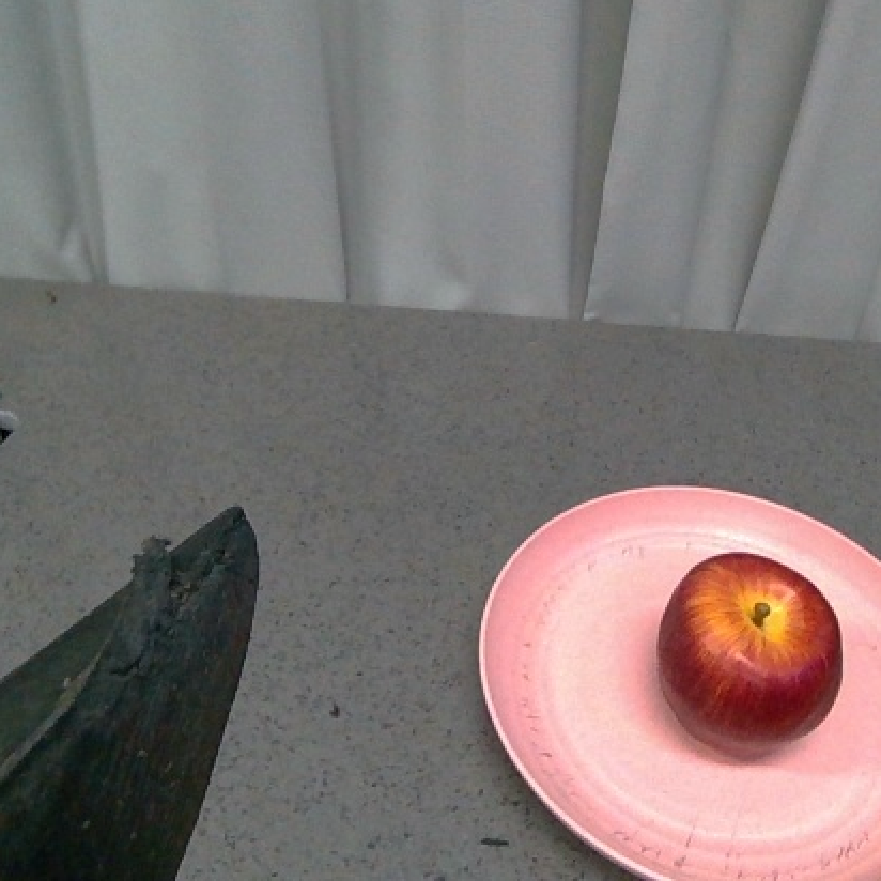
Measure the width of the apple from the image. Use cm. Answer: 7.7 centimetres.
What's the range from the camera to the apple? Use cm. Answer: 34.3 centimetres.
